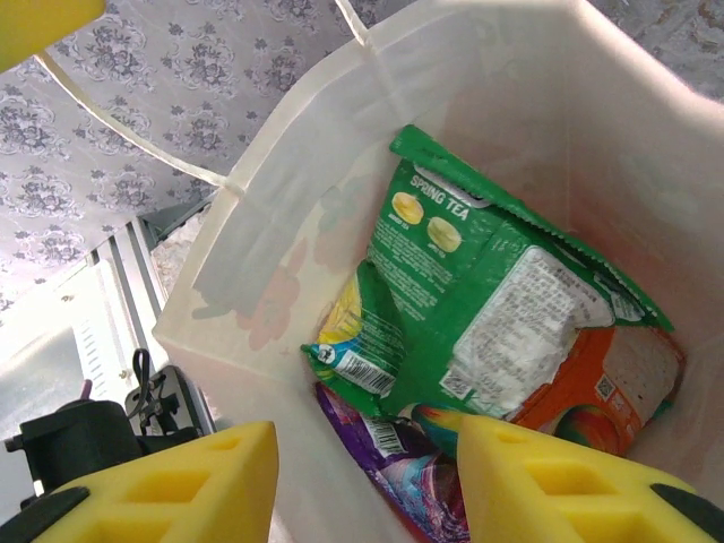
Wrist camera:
Question: I need to know which of the purple packet at pixel (407, 475) and the green packet at pixel (497, 306) is farther from the camera.
Answer: purple packet

Question: depth of the point at (436, 212)
Answer in inches. Just the number.
Answer: 7.7

Question: What's the depth of the point at (48, 137) in this frame? Answer in inches. Just the number.
Answer: 17.2

Question: Need the closer of the point at (343, 112) and the point at (164, 112) to the camera.
Answer: point at (343, 112)

Question: Estimate depth: the point at (623, 130). Answer in inches. Just the number.
Answer: 6.2

Question: what is distance of the point at (510, 517) to the camera
Answer in inches. Just the number.
Answer: 2.5

